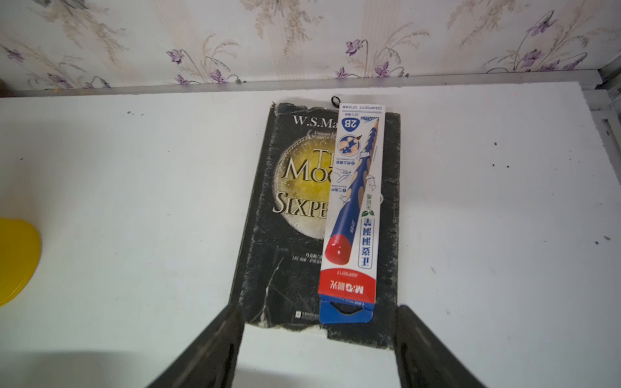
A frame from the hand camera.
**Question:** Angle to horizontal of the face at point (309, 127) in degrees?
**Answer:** 1

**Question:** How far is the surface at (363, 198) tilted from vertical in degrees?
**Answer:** 88

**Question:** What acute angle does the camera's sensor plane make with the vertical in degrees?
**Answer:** 72

